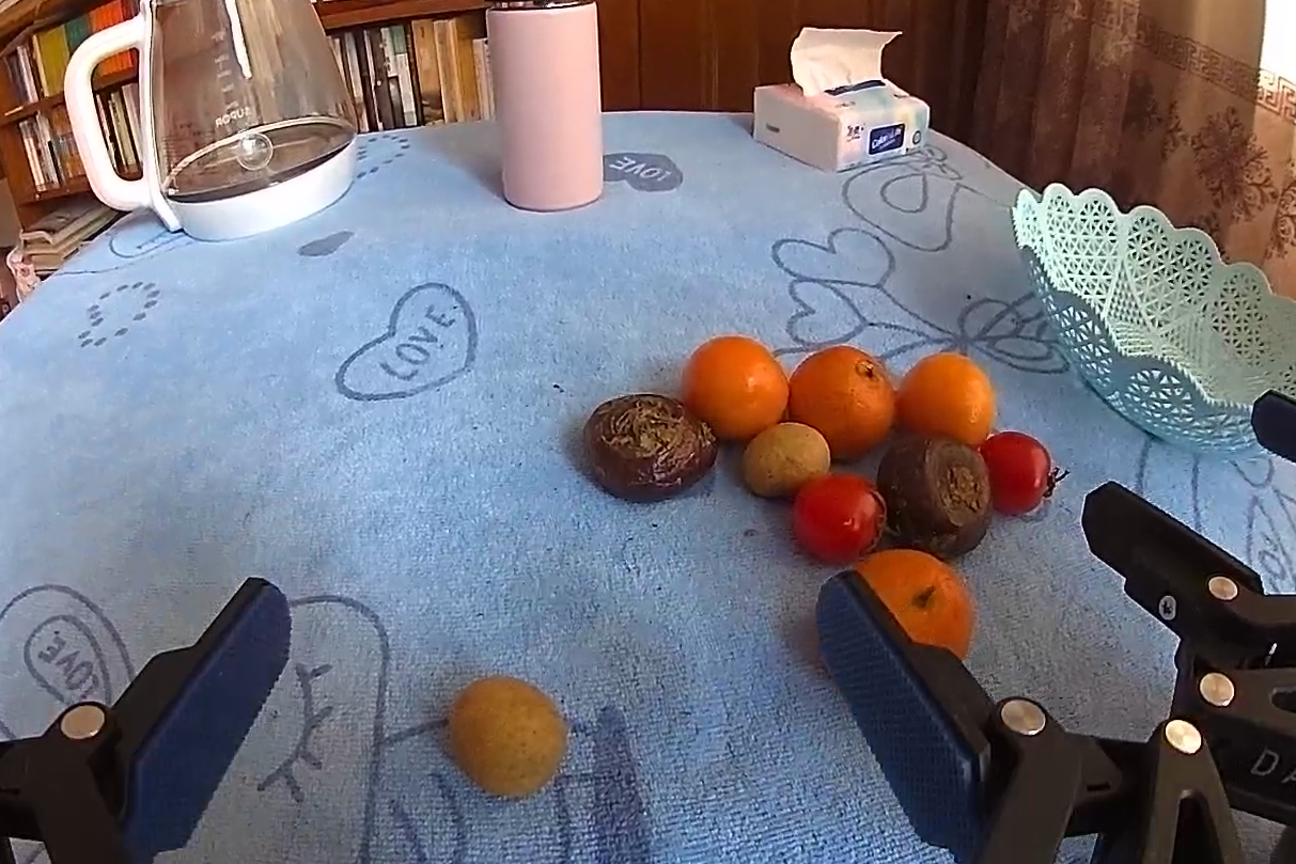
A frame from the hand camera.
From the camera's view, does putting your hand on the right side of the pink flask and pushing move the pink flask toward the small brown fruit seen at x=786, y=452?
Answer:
No
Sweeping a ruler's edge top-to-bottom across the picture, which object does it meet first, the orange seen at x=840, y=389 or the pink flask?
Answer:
The pink flask
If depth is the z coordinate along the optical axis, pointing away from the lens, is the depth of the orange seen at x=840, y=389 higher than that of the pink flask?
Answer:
No
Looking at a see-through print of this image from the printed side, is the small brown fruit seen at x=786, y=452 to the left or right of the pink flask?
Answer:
Right
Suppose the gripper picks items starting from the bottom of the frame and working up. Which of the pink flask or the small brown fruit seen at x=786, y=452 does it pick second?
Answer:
The pink flask
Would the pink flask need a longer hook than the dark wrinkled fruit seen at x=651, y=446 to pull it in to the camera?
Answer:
Yes
